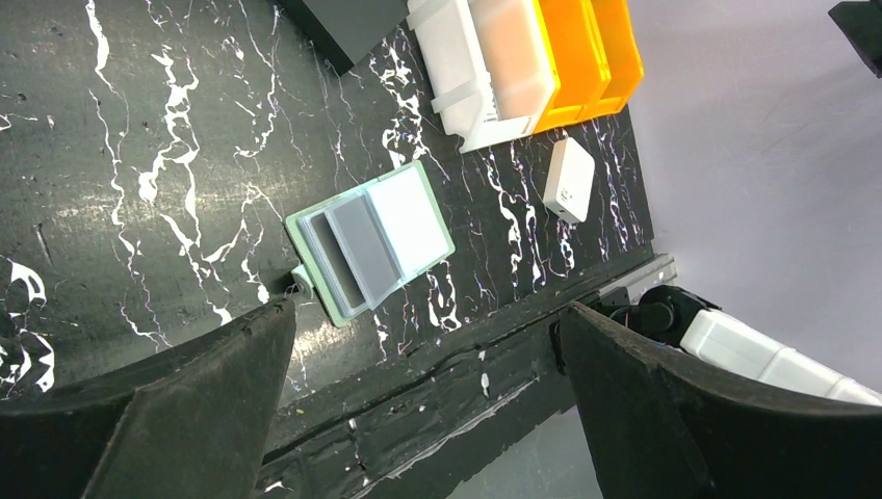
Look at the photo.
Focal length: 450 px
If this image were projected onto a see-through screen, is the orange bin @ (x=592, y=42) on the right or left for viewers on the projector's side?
right
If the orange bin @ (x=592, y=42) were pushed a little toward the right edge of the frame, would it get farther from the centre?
yes
